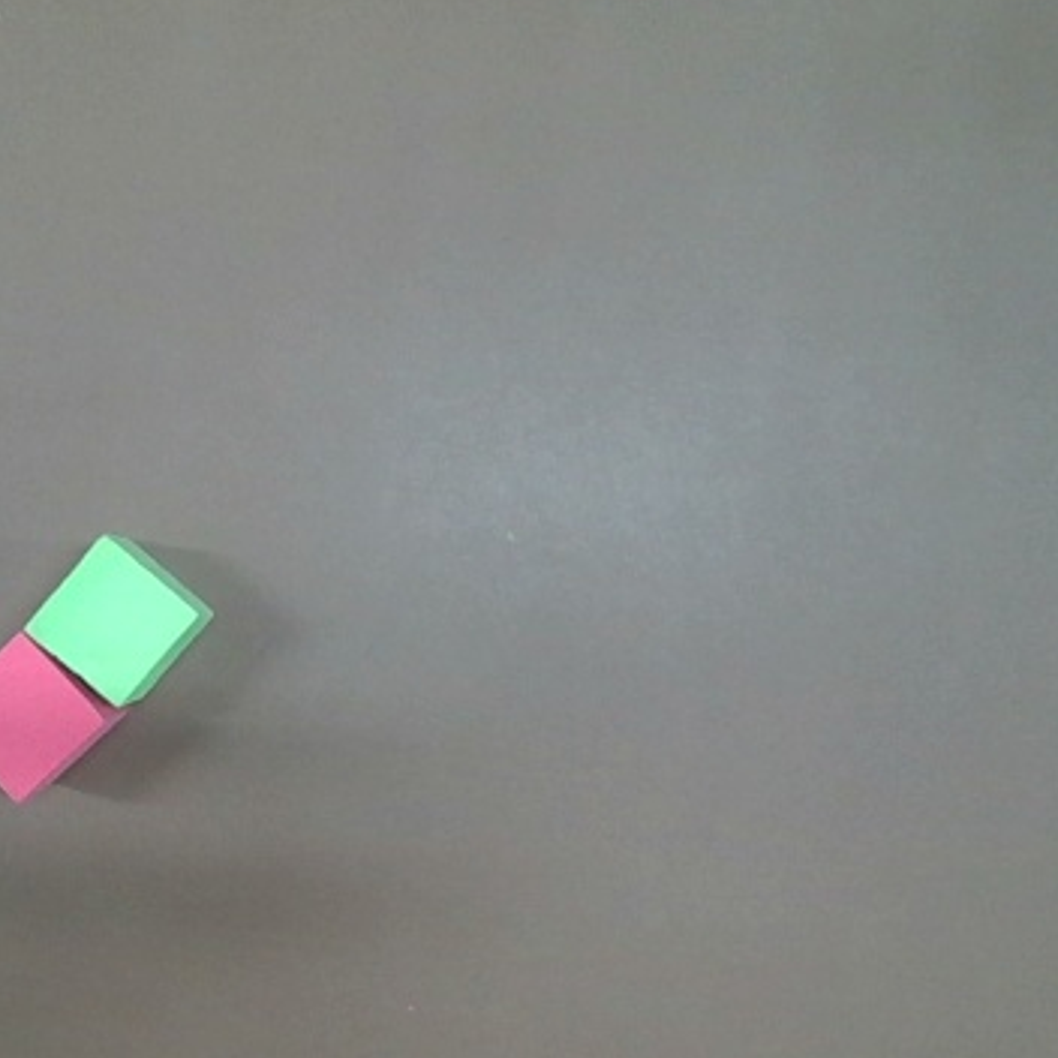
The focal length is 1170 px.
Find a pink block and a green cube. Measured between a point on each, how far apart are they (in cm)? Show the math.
Pink block: at (22, 716), depth: about 55.0 cm
Green cube: at (121, 620), depth: about 54.5 cm
Difference in the image plane: about 6.6 cm
Depth difference = 55.0 - 54.5 = 0.5 cm
Distance = sqrt(difference in the image plane^2 + depth difference^2) = sqrt(6.6^2 + 0.5^2) = 6.6 cm
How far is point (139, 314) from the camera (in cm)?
59.1
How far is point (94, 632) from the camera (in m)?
0.546
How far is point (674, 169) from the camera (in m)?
0.582
